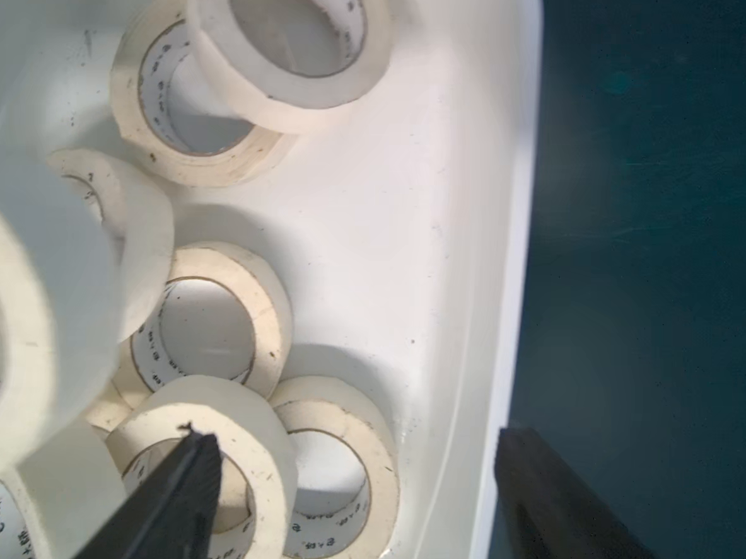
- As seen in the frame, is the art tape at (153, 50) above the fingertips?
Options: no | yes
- yes
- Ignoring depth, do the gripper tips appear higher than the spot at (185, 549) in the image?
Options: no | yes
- yes
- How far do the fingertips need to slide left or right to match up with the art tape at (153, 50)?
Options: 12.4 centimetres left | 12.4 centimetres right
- 12.4 centimetres left
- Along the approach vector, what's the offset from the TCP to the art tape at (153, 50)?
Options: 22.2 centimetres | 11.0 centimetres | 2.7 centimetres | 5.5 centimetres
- 22.2 centimetres
